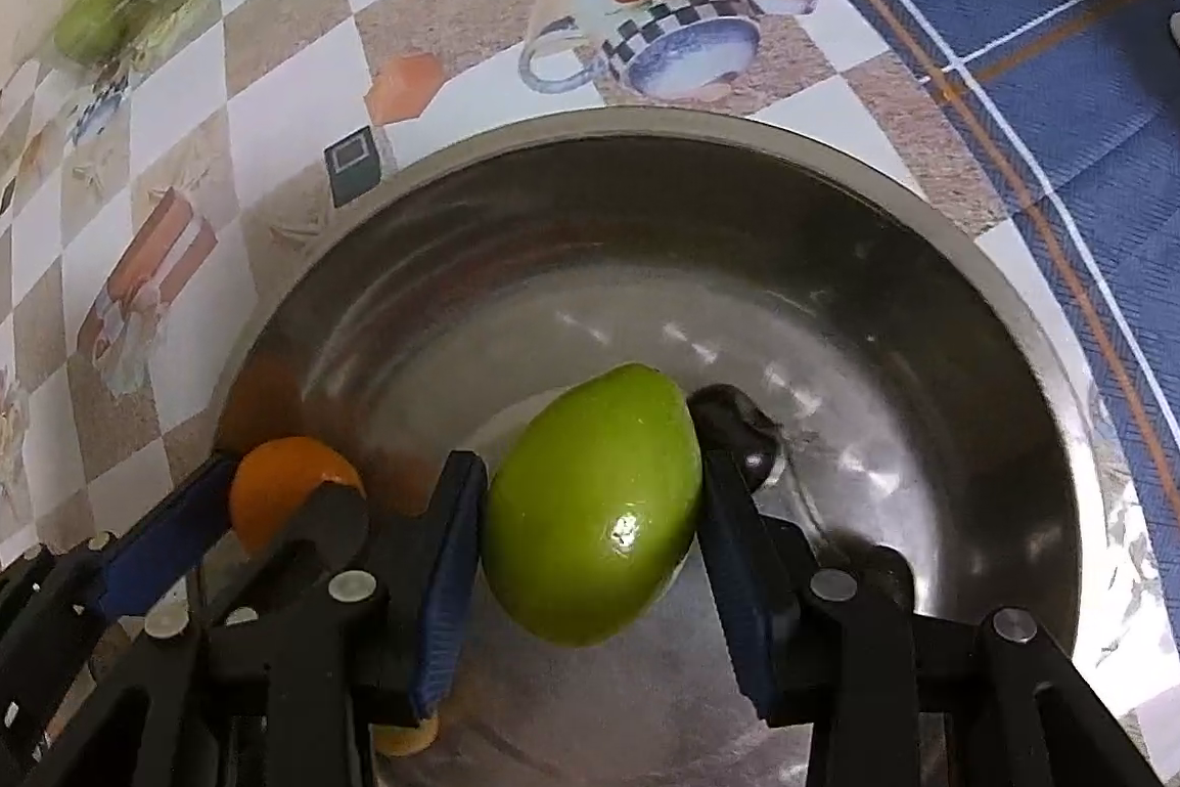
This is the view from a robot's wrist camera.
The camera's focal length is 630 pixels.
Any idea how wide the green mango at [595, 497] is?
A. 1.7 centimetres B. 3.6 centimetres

B.

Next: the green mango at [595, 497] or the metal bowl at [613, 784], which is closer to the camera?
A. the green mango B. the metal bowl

A.

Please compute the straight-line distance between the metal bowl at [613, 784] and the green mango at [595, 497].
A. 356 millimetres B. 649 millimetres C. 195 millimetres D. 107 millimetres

D.

